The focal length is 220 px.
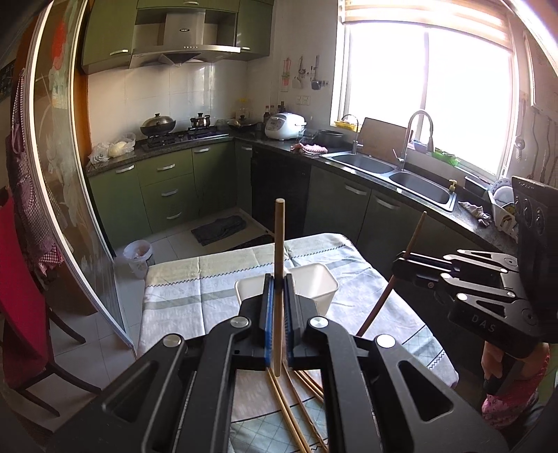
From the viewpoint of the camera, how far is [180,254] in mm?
1609

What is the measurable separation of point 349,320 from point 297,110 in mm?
1878

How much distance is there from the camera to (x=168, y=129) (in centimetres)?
148.8

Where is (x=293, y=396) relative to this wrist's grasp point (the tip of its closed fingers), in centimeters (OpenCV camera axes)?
(2.8, 24.9, 14.9)

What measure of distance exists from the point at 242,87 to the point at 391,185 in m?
2.024

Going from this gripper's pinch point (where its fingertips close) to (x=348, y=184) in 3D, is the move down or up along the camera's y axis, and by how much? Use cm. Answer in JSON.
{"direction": "up", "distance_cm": 25.9}

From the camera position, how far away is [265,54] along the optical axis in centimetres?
161.4

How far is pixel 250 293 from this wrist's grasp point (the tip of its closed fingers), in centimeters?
18.4

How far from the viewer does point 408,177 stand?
111.4 cm

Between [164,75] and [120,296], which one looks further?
[164,75]

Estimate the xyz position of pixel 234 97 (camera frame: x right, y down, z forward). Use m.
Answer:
(-0.472, -1.463, 2.038)

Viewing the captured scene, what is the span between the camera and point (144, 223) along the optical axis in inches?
61.17

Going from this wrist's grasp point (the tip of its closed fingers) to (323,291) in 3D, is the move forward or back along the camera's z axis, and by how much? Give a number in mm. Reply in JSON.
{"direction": "forward", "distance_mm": 164}

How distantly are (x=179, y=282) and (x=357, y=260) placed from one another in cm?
48.5

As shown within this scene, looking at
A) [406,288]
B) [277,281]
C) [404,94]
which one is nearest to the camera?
[277,281]

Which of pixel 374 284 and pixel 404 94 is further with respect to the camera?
pixel 404 94

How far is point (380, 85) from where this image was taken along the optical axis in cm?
123.4

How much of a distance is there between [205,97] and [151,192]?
1159 mm

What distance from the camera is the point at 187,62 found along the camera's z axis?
59.26 inches

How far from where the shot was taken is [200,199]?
5.989 ft

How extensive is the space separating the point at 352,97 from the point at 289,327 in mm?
1882

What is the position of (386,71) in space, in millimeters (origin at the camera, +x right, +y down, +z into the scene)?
(830, -1184, 1141)

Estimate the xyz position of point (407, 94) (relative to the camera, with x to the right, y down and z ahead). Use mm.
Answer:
(938, -966, 1108)

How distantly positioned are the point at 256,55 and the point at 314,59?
0.645 m

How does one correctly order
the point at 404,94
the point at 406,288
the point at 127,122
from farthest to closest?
the point at 127,122
the point at 404,94
the point at 406,288

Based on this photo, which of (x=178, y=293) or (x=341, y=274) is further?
(x=341, y=274)

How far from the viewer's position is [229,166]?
72.47 inches
